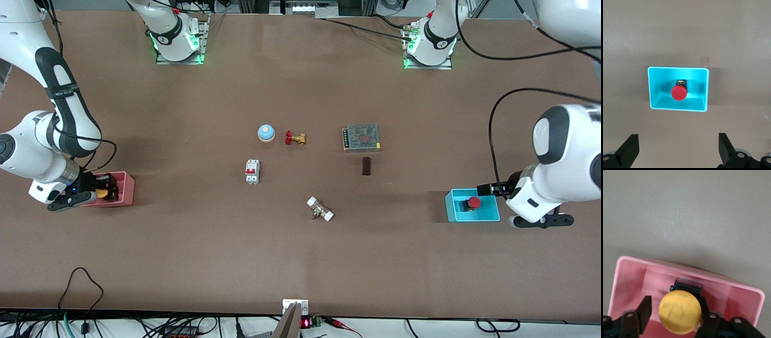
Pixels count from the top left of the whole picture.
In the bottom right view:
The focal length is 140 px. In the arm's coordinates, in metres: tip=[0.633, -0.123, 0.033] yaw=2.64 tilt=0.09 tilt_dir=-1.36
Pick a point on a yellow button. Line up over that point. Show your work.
Yellow button: pixel (679, 311)
Spot straight below the gripper: (675, 303)
Gap right in the picture ≈ 0.009 m
Gap up in the picture ≈ 0.012 m, after correcting for the viewing angle (in raw pixels, the point is below the landing spot)
Picture right, in the arm's axes = (cos(yaw), sin(yaw)) = (cos(2.64), sin(2.64)) = (-0.877, 0.481)
Picture up, in the arm's axes = (-sin(yaw), cos(yaw)) = (-0.481, -0.877)
Move = gap right · picture right + gap up · picture up = 0.009 · (-0.877, 0.481) + 0.012 · (-0.481, -0.877) = (-0.014, -0.006) m
Target = tip + move = (0.633, -0.123) + (-0.014, -0.006) = (0.619, -0.129) m
Distance to move = √((-0.014)² + (-0.006)²) = 0.015 m
Lined up to begin with (within 0.02 m)? 0.015 < 0.02, so yes
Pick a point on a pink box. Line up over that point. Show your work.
Pink box: pixel (631, 275)
Spot straight below the gripper: (675, 303)
Gap right in the picture ≈ -0.051 m
Gap up in the picture ≈ 0.037 m
Picture right, in the arm's axes = (cos(yaw), sin(yaw)) = (cos(2.64), sin(2.64)) = (-0.877, 0.481)
Picture up, in the arm's axes = (-sin(yaw), cos(yaw)) = (-0.481, -0.877)
Move = gap right · picture right + gap up · picture up = -0.051 · (-0.877, 0.481) + 0.037 · (-0.481, -0.877) = (0.027, -0.057) m
Target = tip + move = (0.633, -0.123) + (0.027, -0.057) = (0.660, -0.180) m
Distance to move = √(0.027² + (-0.057)²) = 0.063 m
Lined up to begin with (within 0.02 m)? 0.063 ≥ 0.02, so no
